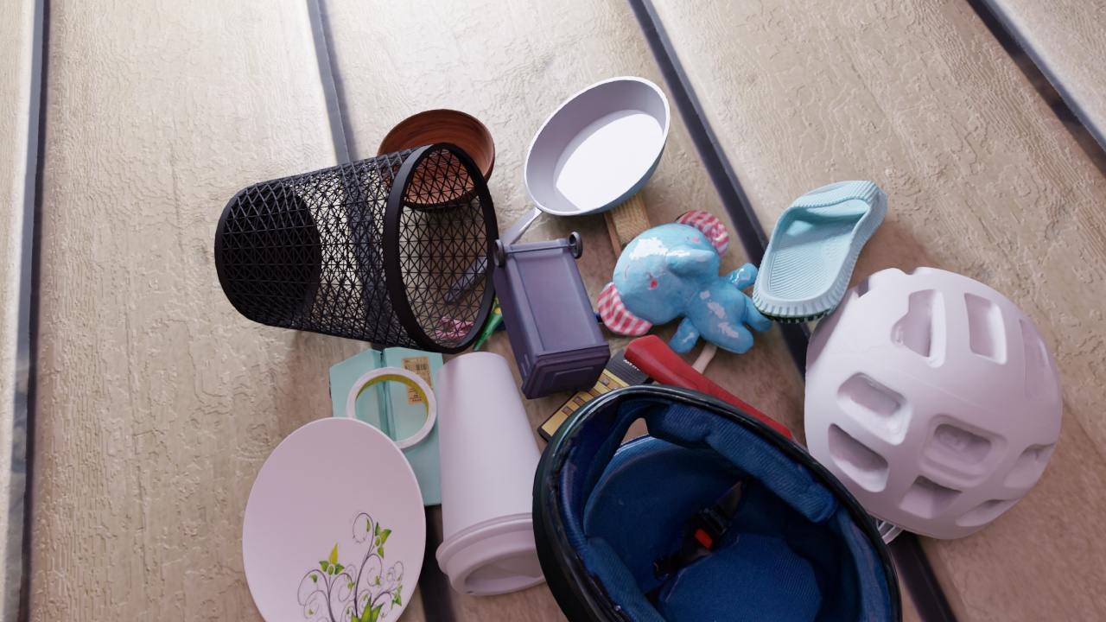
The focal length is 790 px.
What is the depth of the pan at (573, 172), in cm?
95.8
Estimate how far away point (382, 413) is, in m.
0.832
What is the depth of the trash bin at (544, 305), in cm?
84.5
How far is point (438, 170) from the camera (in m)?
0.960
